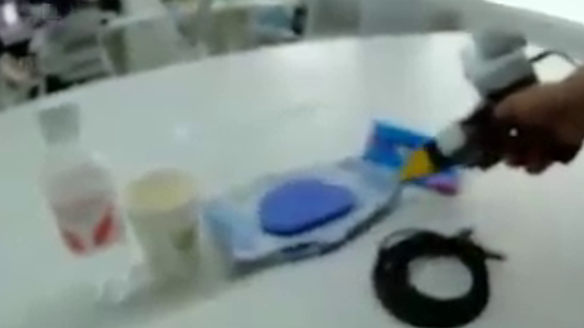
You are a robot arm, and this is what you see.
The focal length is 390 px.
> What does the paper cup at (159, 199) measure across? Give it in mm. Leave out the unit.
56
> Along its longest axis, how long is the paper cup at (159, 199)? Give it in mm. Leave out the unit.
95
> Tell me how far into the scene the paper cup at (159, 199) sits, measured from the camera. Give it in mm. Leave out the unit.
310
